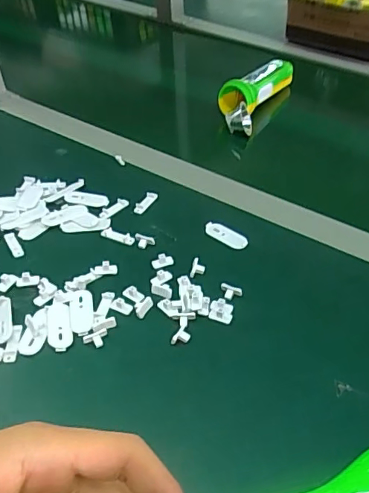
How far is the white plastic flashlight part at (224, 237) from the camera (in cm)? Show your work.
Edges: (205, 225), (246, 247)
Real size ≈ 4.8 cm
Size in the image = √((246 − 205)² + (247 − 225)²) = 47 px
Focal length ≈ 470 px
Distance from the camera = focal length × real size ÷ size in the image = 470 × 4.8 ÷ 47 = 48.0 cm
